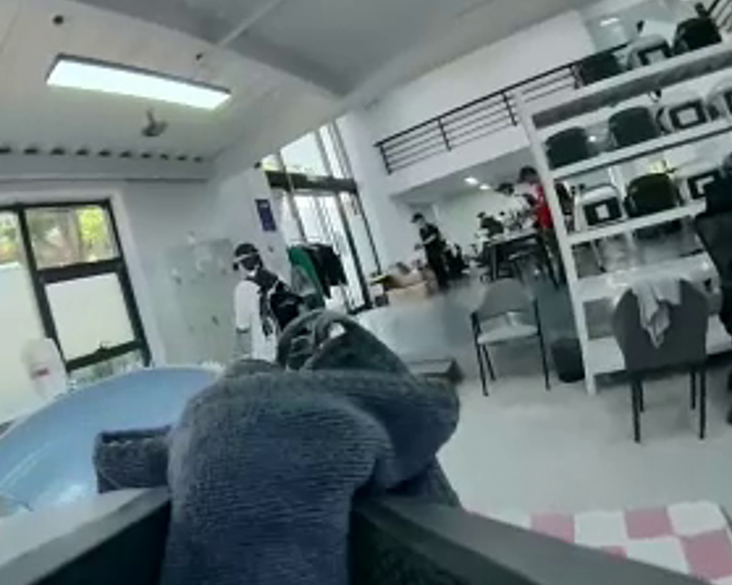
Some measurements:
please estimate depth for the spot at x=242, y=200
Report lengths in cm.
466.8
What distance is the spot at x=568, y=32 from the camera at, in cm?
554.9
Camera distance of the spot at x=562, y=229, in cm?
242.6
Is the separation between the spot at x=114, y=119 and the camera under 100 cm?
no
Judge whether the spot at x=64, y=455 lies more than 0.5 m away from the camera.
no
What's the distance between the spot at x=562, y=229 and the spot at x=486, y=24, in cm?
174.0
